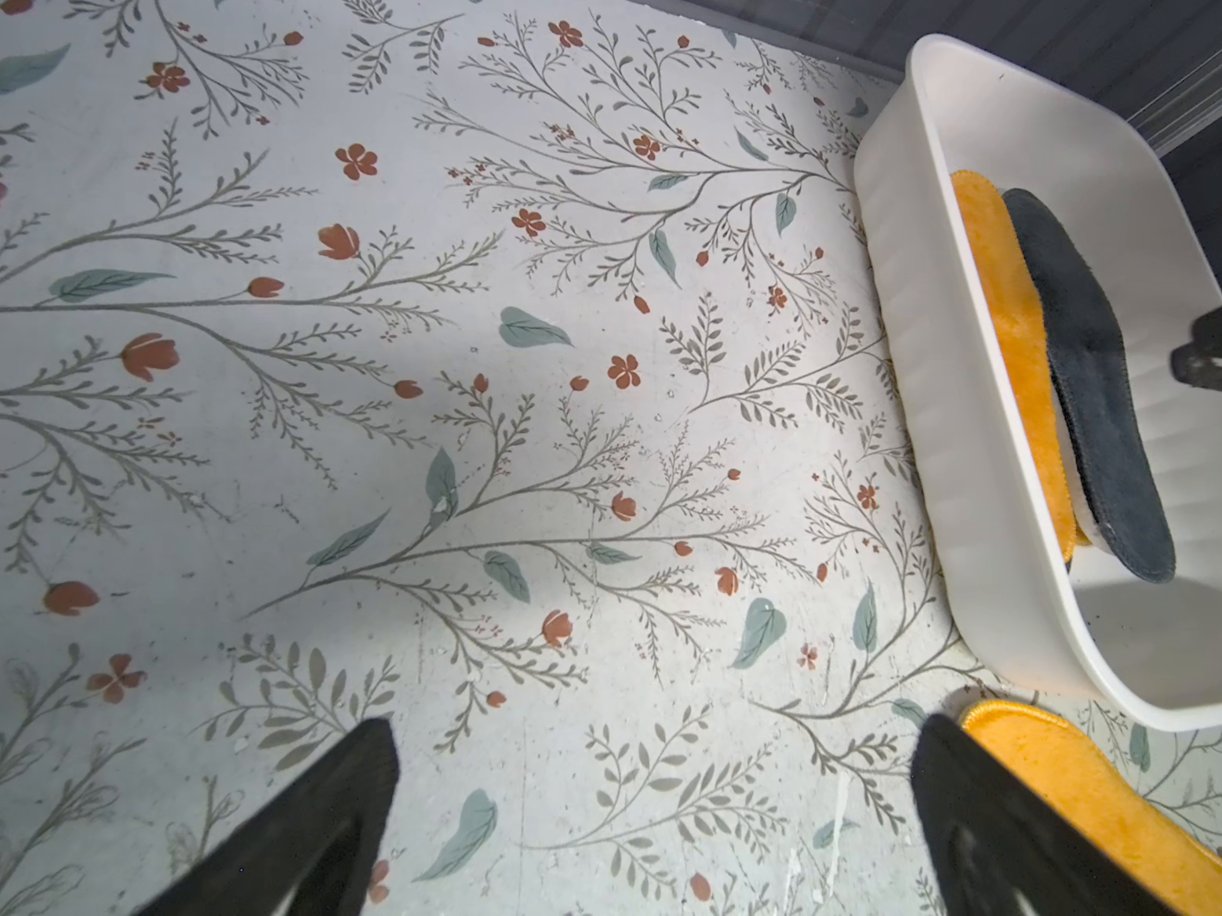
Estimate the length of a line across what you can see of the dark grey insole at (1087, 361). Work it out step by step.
Physical span ≈ 24.5 cm
Edges: (1047, 208), (1146, 580)
Span in pixels = sqrt((1146 - 1047)^2 + (580 - 208)^2) = 385 px
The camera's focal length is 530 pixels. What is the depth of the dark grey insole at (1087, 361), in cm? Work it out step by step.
Distance from the camera = focal length * physical span / span in pixels = 530 * 24.5 / 385 = 33.7 cm
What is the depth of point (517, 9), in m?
0.291
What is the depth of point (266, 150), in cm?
21.6
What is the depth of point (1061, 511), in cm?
27.2
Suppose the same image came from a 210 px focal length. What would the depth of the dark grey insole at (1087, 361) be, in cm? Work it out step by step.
Distance from the camera = focal length * physical span / span in pixels = 210 * 24.5 / 385 = 13.4 cm
